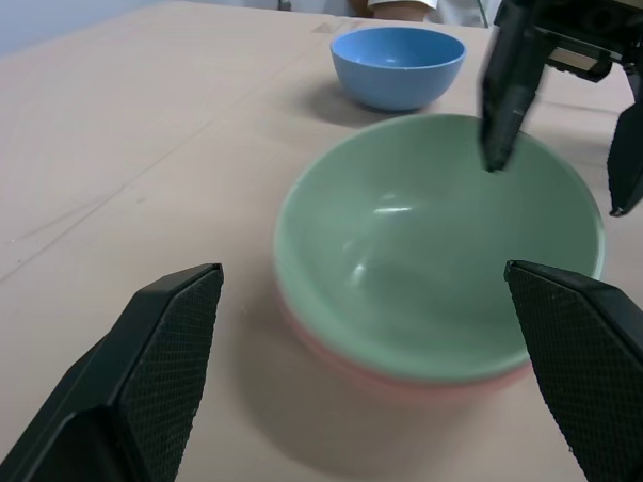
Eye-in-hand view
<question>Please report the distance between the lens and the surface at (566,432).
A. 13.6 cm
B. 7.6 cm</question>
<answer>B</answer>
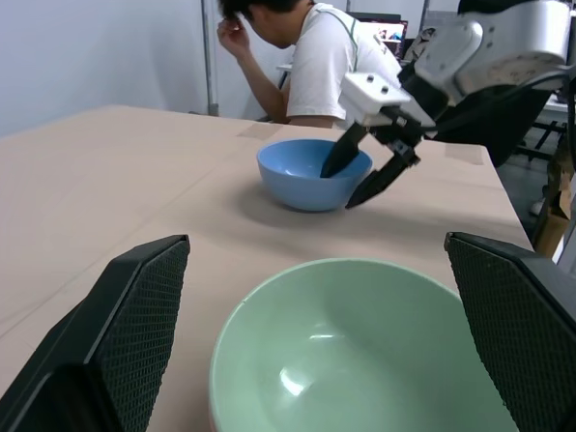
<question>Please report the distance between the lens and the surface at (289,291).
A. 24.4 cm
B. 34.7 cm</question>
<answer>A</answer>
